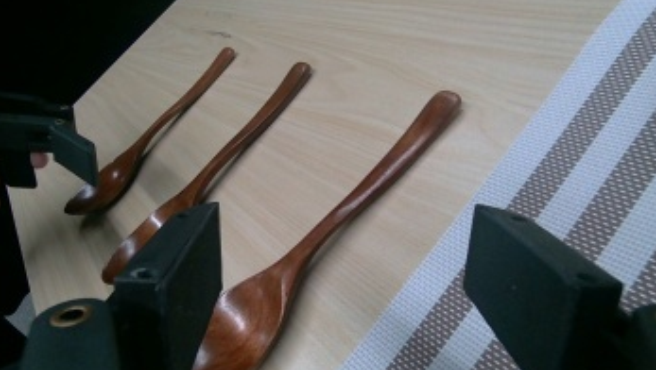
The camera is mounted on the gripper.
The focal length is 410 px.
- Can you tell if point 314,312 is more than 90 mm away from the camera? Answer yes or no.
- yes
- Please report the distance between the lens and point 331,61. Use mm. Use a full sentence.
- Seen from the camera, point 331,61 lies at a depth of 275 mm.
- When you look at this picture and think about how far things are from the camera, which would you say is nearer, point 602,225 or point 34,151? Use a full sentence.
- Comparing how far point 602,225 and point 34,151 are from the camera, the nearer is point 602,225.
- how much behind point 397,369 is point 554,70
Use mm. Use a full sentence.
- The depth gap between point 397,369 and the farther point 554,70 is 44 mm.
- How far into the scene is point 556,180, counting from the camera? Use mm. Use a full sentence.
- The depth at point 556,180 is 159 mm.
